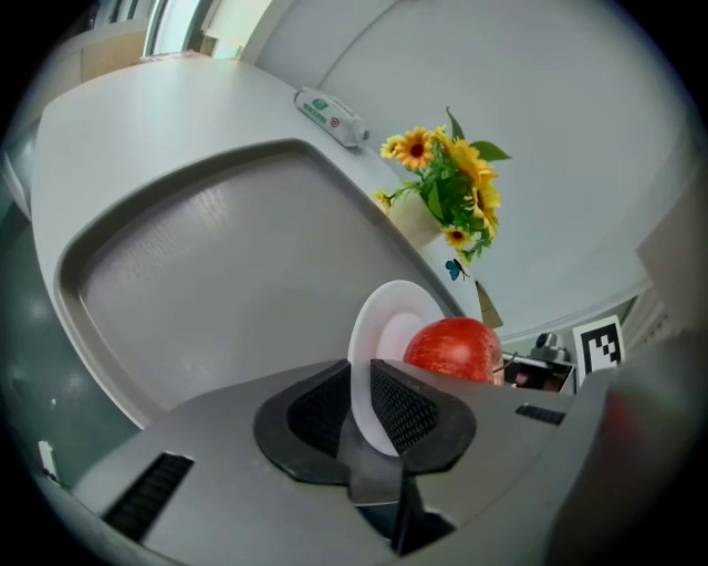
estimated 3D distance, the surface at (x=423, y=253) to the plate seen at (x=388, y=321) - 8.9 inches
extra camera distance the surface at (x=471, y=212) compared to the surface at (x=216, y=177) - 2.1 inches
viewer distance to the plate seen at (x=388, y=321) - 5.3 inches
